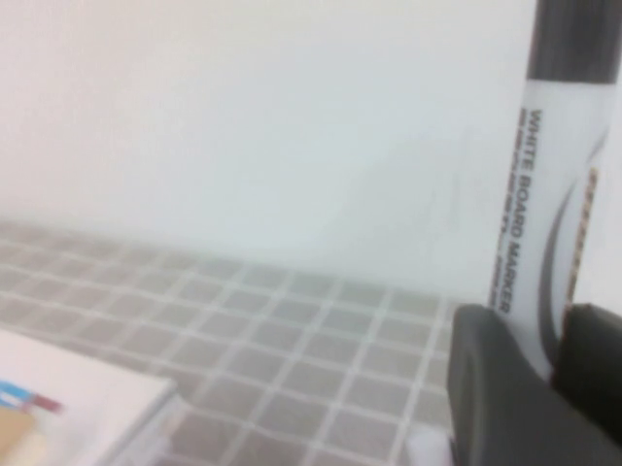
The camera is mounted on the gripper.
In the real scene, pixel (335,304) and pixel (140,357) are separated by 178mm, point to point.
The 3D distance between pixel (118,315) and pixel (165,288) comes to 55mm.
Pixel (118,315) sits 547mm from the camera.
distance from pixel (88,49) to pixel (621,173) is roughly 462mm
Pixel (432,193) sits 490mm from the camera.
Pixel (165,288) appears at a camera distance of 584mm.
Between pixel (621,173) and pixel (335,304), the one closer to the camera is pixel (621,173).
